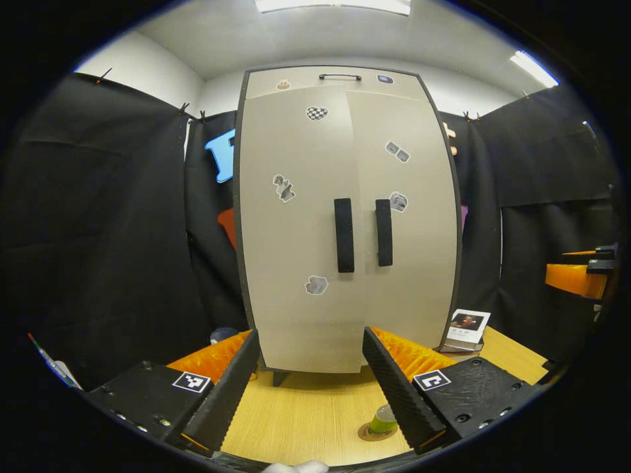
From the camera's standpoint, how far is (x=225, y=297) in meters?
1.095

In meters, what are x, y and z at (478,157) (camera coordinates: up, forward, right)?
(0.533, 0.879, 0.948)

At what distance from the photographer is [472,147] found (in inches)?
34.85

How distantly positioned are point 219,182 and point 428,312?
109.0 centimetres

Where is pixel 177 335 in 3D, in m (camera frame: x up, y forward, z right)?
(-0.552, 0.777, -0.688)

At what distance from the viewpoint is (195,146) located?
0.933 metres

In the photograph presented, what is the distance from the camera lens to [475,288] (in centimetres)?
98.1

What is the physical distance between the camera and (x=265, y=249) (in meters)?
0.399

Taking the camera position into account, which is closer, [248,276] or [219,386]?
[219,386]

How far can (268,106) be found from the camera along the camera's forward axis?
1.217ft

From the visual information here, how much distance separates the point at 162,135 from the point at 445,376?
1.141m

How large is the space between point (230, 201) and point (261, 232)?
2.411 feet

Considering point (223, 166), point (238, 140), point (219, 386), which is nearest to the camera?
point (219, 386)

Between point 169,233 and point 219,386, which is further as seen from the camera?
point 169,233

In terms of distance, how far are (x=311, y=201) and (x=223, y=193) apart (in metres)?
0.824

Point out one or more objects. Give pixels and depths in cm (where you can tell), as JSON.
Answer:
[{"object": "beige cabinet", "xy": [344, 217], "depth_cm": 34.0}, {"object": "pen", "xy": [50, 361]}, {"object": "photo card", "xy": [468, 323], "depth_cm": 59.5}, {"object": "table", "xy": [311, 407]}, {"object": "round coaster", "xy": [367, 435]}]

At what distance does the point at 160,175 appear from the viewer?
733mm

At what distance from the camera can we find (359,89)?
391 mm
